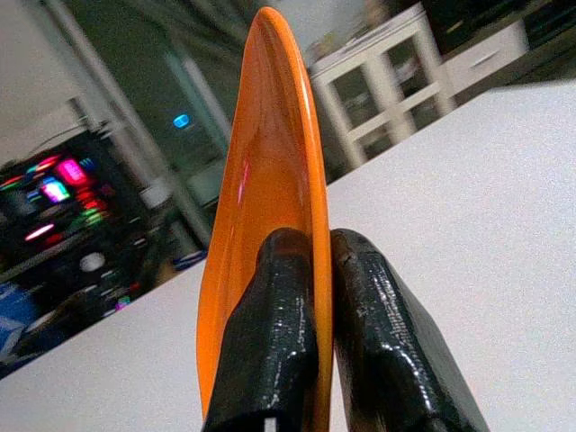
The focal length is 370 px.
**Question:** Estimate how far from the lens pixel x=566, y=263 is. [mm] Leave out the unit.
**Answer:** 289

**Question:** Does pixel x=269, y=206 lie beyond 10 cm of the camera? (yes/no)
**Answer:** yes

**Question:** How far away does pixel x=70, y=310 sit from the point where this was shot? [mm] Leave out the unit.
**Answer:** 971

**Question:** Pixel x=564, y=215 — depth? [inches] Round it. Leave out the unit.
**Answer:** 13

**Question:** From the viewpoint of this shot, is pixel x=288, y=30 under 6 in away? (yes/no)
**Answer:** yes

